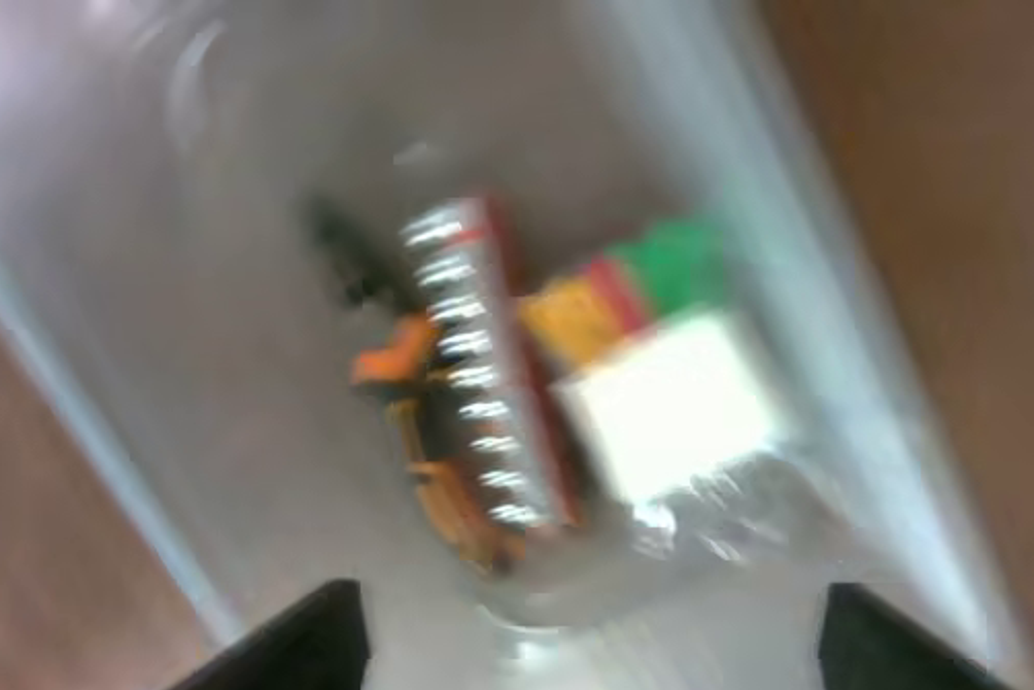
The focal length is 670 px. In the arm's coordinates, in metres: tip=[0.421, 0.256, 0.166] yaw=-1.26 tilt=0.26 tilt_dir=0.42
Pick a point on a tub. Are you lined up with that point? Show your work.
Tub: at (118, 246)
Spot straight below the gripper: (599, 395)
Offset right in the picture: about -0.196 m
Offset up in the picture: about 0.053 m
Picture right, in the arm's axes = (cos(yaw), sin(yaw)) = (cos(-1.26), sin(-1.26)) = (0.306, -0.952)
Picture up, in the arm's axes = (-sin(yaw), cos(yaw)) = (0.952, 0.306)
Move = offset right * picture right + offset up * picture up = -0.196 * (0.306, -0.952) + 0.053 * (0.952, 0.306) = (-0.010, 0.203) m
Goal = tip + move = (0.421, 0.256) + (-0.010, 0.203) = (0.411, 0.459) m
Distance to move = sqrt((-0.010)^2 + 0.203^2) = 0.203 m
Lined up (within 0.02 m)? 0.203 >= 0.02, so no
